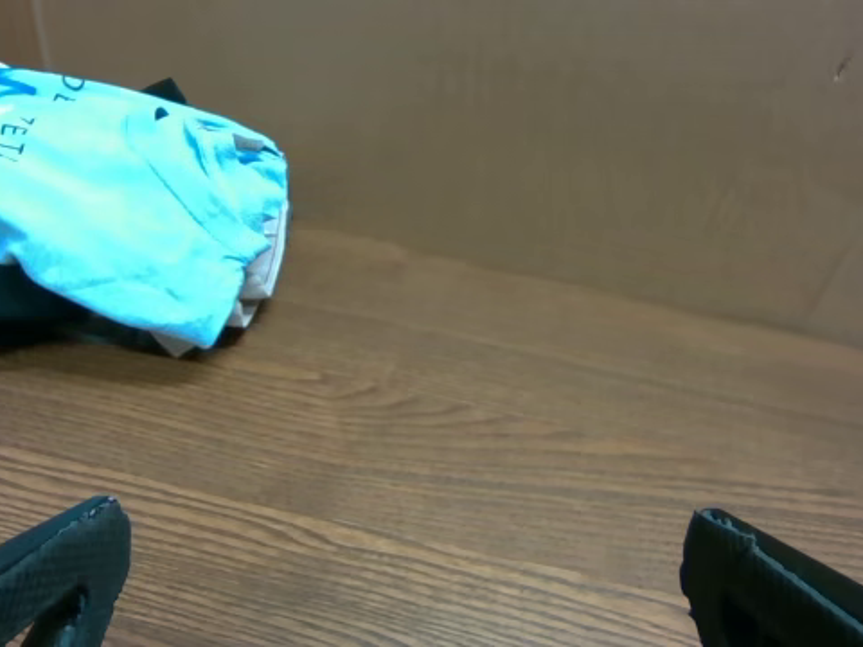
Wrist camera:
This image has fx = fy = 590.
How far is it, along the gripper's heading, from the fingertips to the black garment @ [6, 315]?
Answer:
Still 22.3 centimeters.
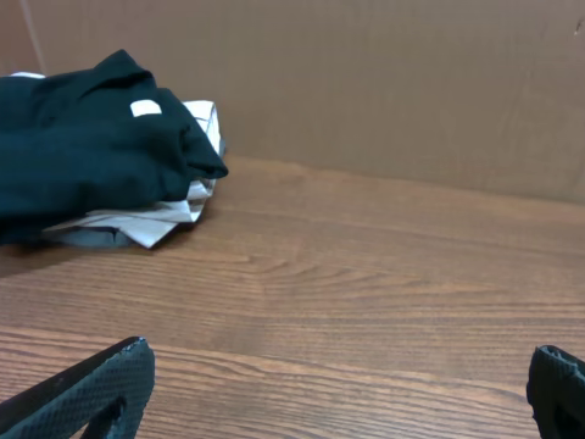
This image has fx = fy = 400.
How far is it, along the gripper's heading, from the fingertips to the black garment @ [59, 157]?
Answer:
Still 24.4 centimeters.
